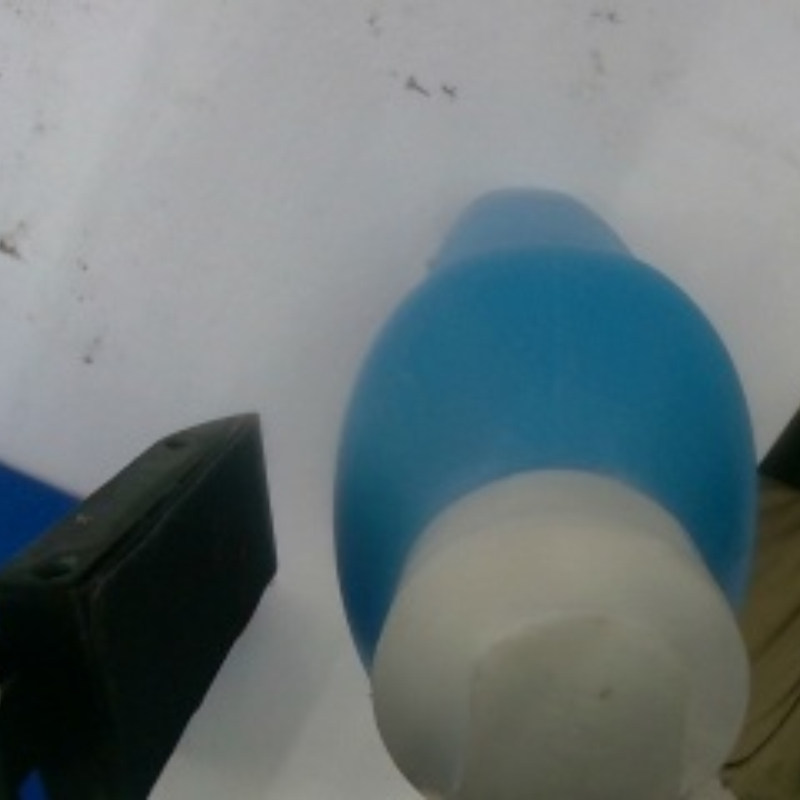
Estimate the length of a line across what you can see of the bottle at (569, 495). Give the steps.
Physical span ≈ 4.9 cm
Edges: (338, 495), (755, 495)
Span in the image = 755 - 338 = 417 px
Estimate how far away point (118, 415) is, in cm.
25.8
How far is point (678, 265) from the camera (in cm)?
24.3
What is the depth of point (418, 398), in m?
0.080
